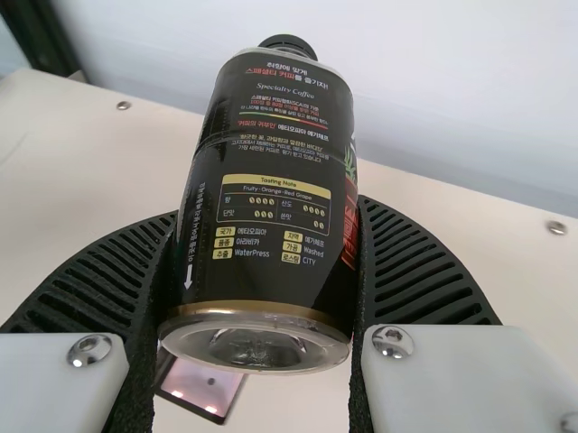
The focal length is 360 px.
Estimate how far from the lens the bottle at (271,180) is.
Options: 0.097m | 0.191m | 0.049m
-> 0.097m
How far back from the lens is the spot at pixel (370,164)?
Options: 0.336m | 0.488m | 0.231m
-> 0.336m
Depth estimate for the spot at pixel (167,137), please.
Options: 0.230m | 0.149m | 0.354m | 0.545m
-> 0.354m
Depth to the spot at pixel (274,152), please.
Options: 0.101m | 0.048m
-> 0.101m
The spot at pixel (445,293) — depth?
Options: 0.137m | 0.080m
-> 0.080m
